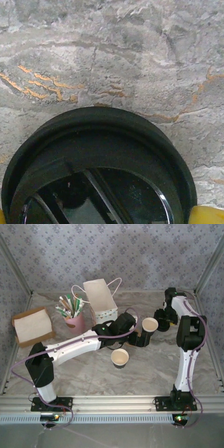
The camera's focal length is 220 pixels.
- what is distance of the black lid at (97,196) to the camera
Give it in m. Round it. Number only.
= 0.08
